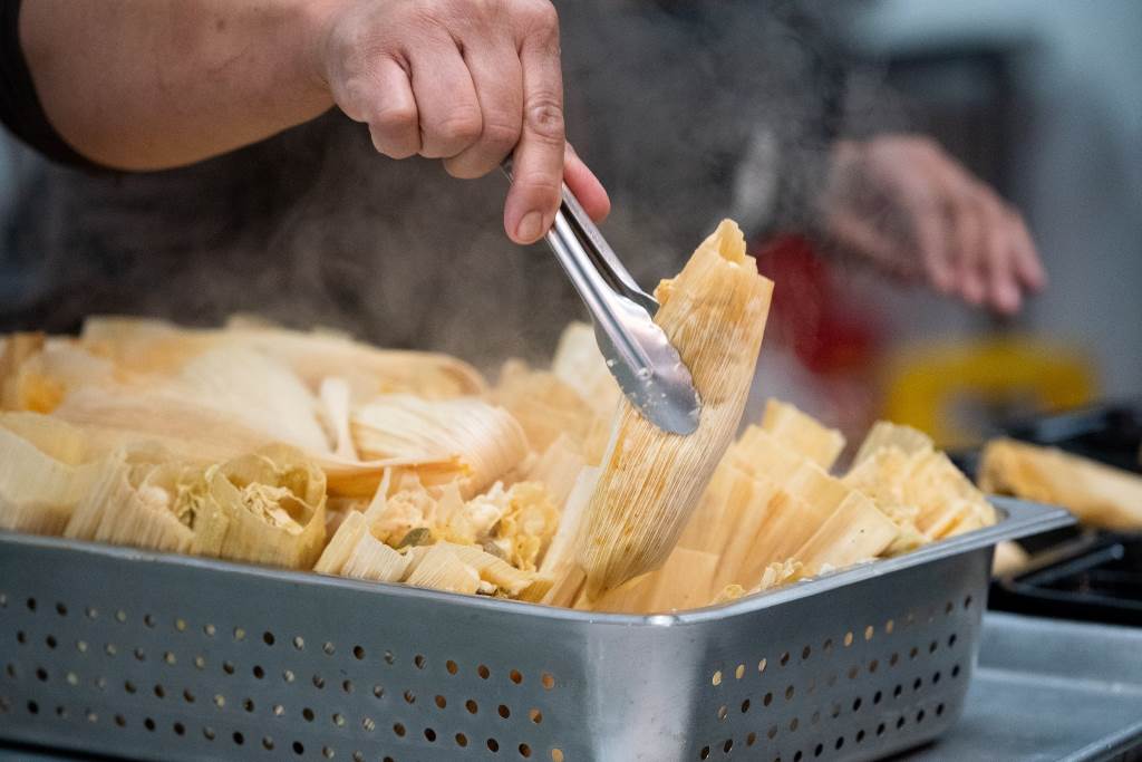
How much jaw opening does the metal tongs require?
0.033m.
